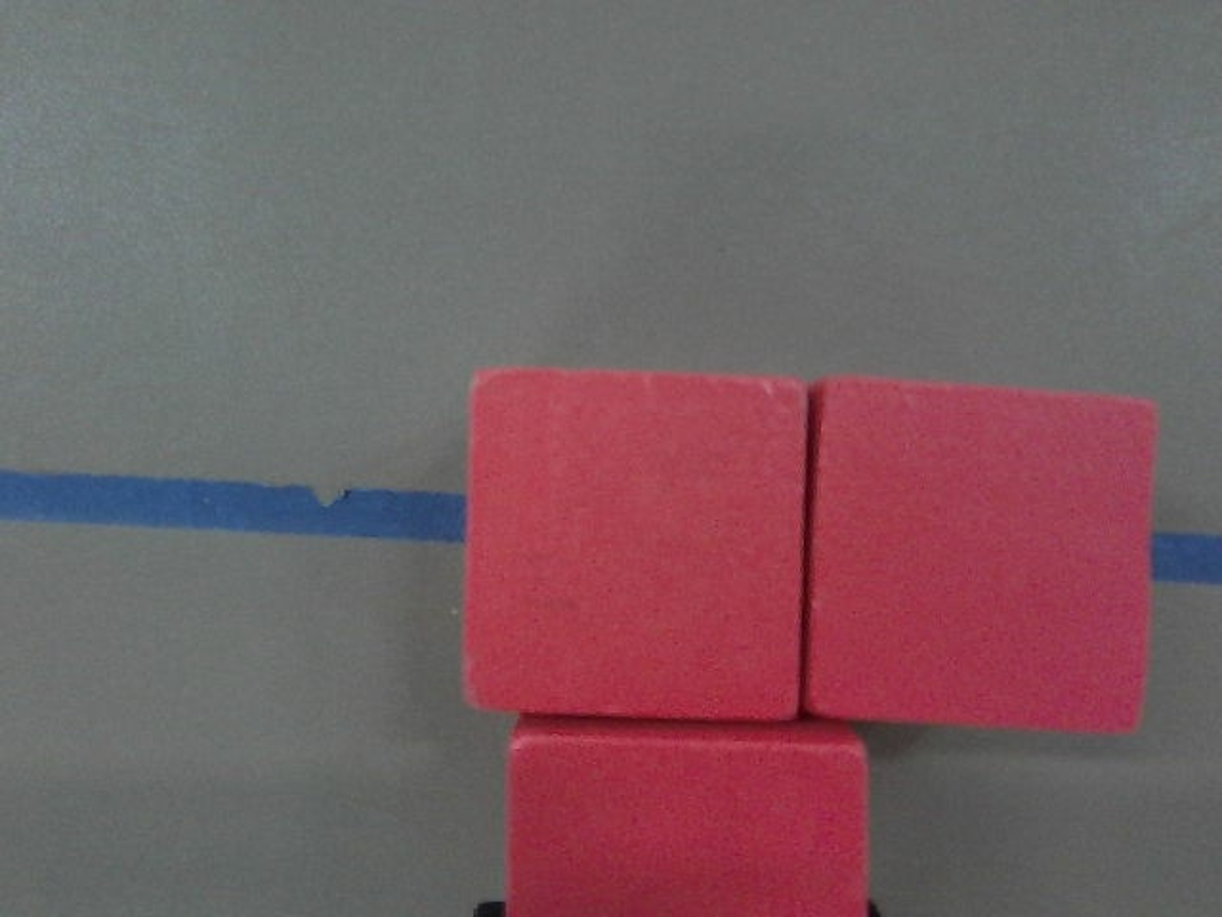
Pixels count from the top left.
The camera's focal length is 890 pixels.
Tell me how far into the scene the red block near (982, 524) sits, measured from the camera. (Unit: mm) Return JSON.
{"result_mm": 131}
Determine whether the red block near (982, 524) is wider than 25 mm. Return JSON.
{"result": true}
